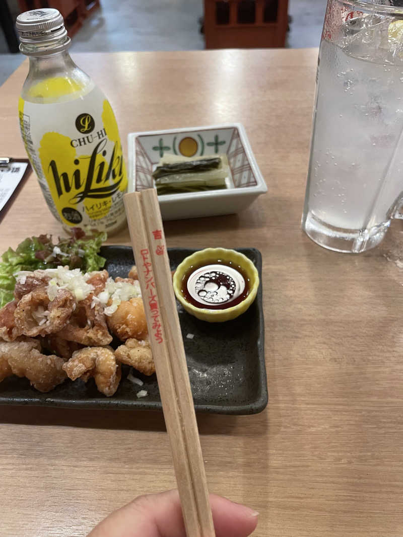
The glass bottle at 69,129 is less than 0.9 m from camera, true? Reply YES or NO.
YES
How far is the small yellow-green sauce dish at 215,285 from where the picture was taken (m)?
0.407 m
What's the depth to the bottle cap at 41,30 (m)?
0.348 m
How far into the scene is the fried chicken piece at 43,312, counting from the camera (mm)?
357 mm
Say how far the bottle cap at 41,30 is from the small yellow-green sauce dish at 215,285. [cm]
21.1 cm
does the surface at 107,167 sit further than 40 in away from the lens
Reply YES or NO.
NO
